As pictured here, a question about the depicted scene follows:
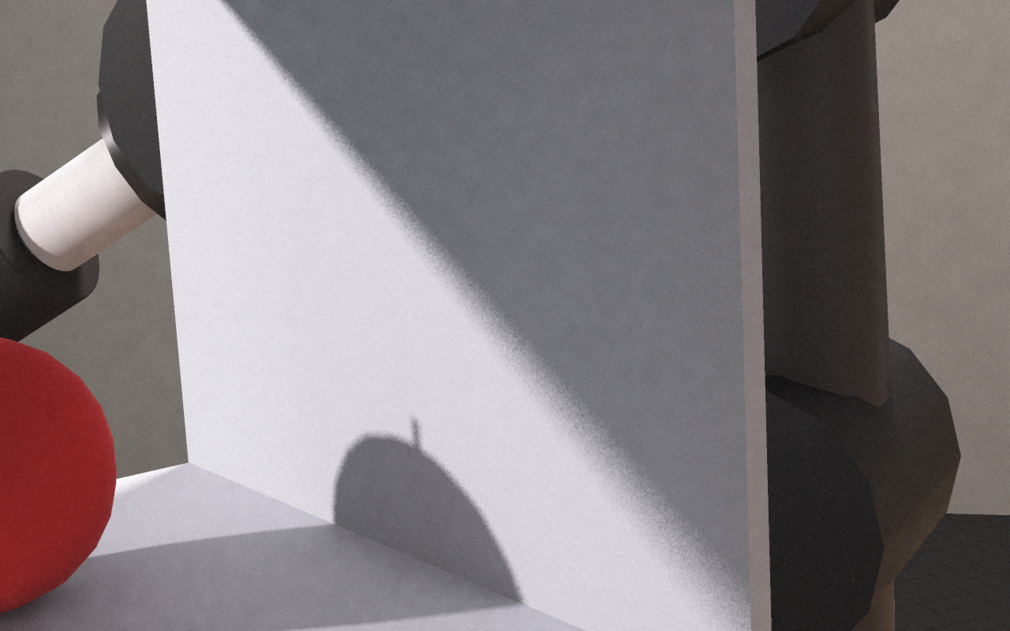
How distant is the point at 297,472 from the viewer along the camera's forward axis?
0.55m

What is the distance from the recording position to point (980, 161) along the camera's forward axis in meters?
3.47

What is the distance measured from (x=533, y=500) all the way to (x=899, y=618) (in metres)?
2.76

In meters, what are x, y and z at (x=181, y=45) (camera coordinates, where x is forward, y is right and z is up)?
(0.565, -0.102, 0.085)

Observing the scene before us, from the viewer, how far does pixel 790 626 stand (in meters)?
0.62

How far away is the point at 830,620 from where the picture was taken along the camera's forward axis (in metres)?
0.61

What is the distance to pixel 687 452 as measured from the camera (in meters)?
0.40

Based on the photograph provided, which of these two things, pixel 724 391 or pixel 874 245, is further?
pixel 874 245

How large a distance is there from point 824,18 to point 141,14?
10.99 inches

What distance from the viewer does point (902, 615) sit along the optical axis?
310.0 centimetres

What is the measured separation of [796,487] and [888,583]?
5.2cm

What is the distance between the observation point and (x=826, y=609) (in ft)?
2.00

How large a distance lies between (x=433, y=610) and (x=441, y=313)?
7.7cm

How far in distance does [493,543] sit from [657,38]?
0.488 ft

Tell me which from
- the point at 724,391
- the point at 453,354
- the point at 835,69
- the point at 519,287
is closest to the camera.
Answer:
the point at 724,391

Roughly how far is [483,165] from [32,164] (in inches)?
145.89

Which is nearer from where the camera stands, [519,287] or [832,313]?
[519,287]

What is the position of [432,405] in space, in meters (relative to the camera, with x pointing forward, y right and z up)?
(0.481, -0.020, -0.024)

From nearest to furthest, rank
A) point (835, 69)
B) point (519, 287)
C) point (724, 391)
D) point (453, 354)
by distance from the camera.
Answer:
point (724, 391)
point (519, 287)
point (453, 354)
point (835, 69)

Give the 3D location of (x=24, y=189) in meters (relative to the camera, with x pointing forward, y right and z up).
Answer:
(0.820, -0.219, 0.057)

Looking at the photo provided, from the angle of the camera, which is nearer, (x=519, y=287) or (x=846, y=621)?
(x=519, y=287)

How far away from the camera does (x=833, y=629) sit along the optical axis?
2.000 feet

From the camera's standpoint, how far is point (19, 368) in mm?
459
